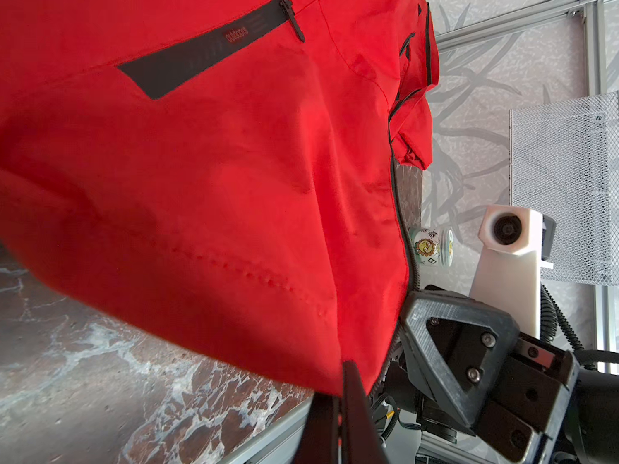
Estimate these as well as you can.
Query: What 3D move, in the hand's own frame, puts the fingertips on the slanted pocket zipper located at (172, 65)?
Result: 9.3 cm left, 8.9 cm up and 11.6 cm forward.
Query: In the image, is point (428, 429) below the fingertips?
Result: Yes.
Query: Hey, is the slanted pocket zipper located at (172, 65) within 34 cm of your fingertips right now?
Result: Yes.
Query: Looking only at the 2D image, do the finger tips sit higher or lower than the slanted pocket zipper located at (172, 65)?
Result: Lower.
